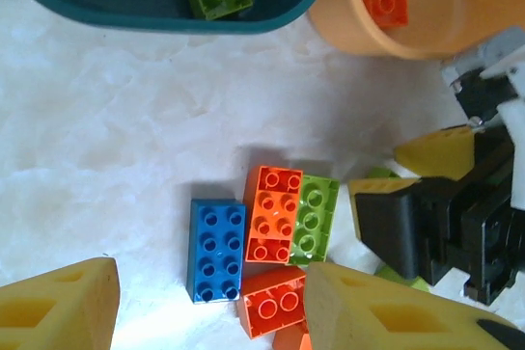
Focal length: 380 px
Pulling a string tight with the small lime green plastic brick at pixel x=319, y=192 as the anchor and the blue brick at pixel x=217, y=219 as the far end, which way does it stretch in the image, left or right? Left
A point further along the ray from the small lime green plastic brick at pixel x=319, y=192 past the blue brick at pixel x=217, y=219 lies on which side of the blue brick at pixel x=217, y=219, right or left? Left
